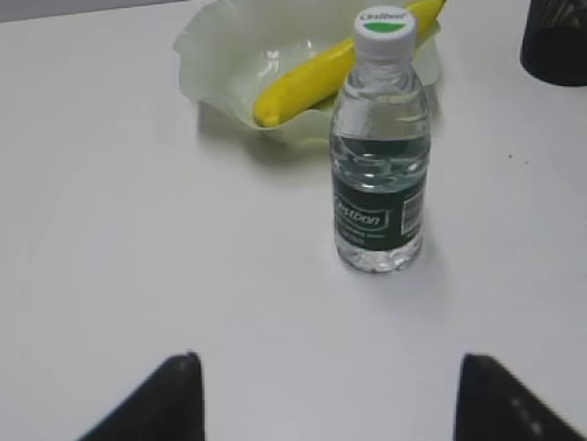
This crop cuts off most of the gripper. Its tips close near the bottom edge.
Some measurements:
Prompt: left or right of the jaws: the bottle at pixel (381, 124)
Response: right

Prompt: What is the depth value of the banana at pixel (317, 77)? No need to be exact.
Response: 536 mm

Prompt: Where along the depth axis is the bottle at pixel (381, 124), counting from the camera? No need to be exact.
Response: 352 mm

